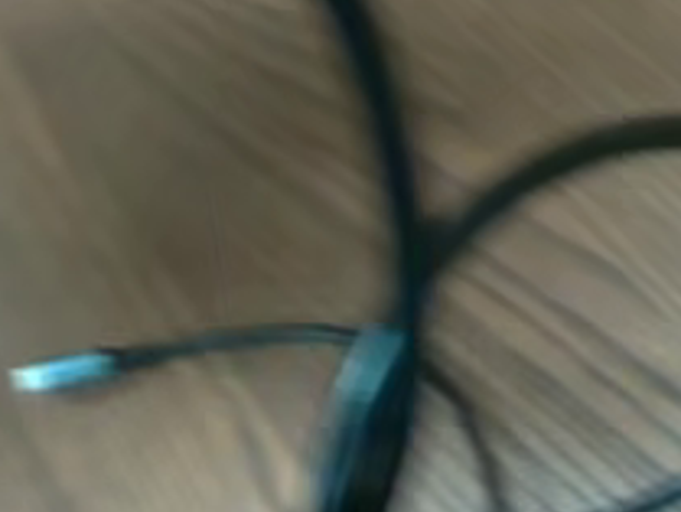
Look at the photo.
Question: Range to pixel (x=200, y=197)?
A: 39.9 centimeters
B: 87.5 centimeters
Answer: A

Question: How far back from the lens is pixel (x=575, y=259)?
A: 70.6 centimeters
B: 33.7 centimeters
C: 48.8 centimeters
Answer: B

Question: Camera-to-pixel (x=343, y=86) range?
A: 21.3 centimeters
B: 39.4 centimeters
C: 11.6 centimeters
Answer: B

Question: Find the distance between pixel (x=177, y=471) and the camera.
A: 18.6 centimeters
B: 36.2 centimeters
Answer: B

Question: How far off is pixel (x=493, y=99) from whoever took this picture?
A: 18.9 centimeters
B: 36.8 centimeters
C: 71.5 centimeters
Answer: B

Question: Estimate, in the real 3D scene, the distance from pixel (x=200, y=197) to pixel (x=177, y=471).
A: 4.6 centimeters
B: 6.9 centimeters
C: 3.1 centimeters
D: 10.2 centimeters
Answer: D

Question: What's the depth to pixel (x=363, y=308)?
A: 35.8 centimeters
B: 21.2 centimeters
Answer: A

